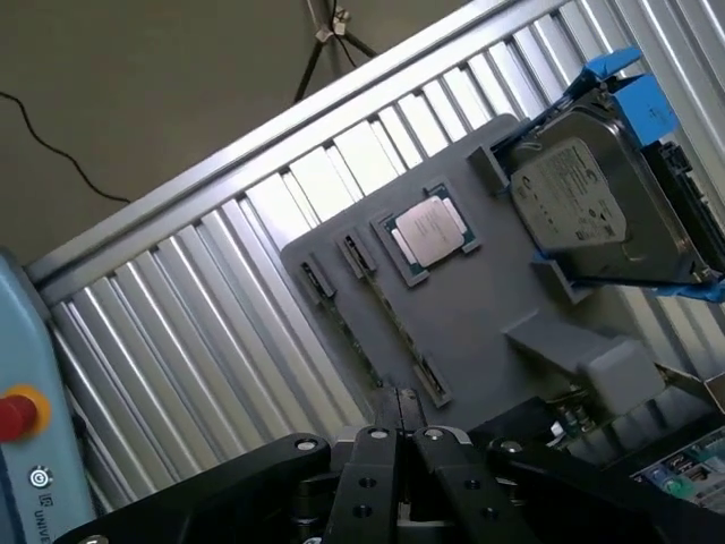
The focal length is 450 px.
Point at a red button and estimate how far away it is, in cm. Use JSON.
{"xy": [18, 413], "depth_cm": 29.0}
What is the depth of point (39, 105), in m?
1.15
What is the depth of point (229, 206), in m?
0.35
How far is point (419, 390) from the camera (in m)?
0.34
